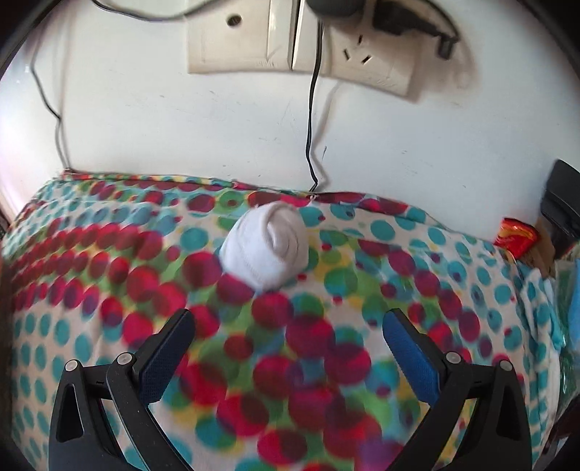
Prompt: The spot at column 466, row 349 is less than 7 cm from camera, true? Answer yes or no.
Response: no

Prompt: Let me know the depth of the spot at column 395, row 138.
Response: 15.3 cm

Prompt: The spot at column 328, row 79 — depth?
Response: 12.6 cm

